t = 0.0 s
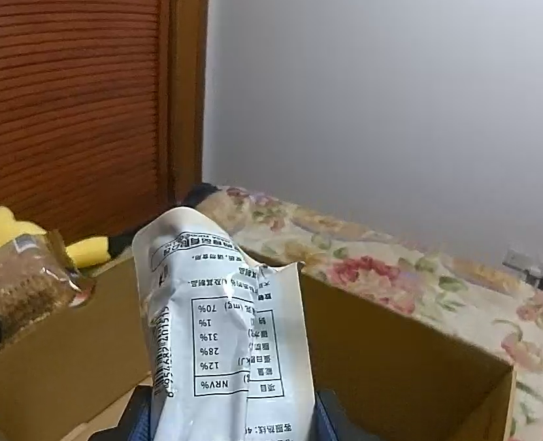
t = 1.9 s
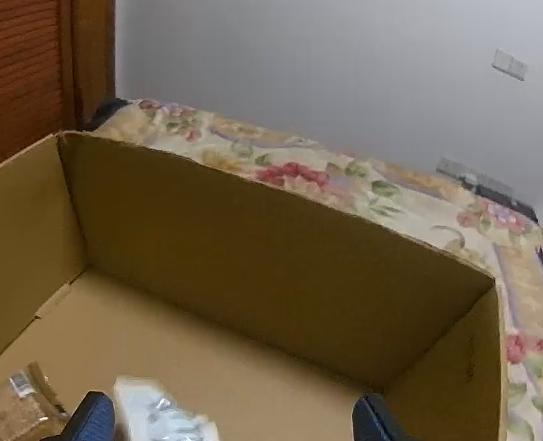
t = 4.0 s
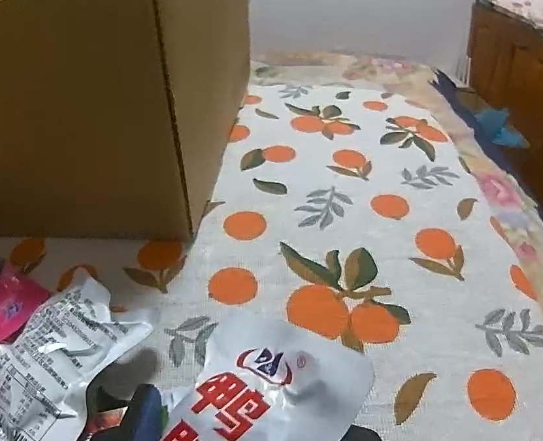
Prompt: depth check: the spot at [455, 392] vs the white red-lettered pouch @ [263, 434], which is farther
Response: spot at [455, 392]

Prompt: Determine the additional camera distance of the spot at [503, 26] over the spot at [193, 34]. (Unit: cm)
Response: 128

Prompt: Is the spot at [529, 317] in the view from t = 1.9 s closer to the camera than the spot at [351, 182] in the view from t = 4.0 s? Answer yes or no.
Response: no

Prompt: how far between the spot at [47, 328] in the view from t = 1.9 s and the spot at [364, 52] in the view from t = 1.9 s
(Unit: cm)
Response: 177

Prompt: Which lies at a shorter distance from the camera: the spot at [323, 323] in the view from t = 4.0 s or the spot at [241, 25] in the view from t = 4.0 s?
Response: spot at [323, 323] in the view from t = 4.0 s

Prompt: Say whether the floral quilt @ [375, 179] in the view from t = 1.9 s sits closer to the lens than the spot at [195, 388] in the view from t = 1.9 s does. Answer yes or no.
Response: no

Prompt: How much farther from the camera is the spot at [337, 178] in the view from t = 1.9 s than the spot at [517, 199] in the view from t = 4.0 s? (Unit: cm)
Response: 41

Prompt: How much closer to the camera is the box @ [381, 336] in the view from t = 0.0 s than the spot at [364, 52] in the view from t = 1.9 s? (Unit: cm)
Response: 141

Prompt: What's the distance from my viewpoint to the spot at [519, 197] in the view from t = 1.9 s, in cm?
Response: 178

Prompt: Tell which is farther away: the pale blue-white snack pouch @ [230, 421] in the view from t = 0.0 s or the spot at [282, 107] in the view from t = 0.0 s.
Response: spot at [282, 107] in the view from t = 0.0 s

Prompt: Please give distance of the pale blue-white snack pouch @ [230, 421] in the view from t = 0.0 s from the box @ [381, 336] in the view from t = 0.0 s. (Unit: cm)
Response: 22

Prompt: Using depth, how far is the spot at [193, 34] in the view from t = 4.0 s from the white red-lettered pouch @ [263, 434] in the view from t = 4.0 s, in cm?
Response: 15

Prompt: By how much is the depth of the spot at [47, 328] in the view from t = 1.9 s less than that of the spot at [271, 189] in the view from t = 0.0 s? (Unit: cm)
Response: 201

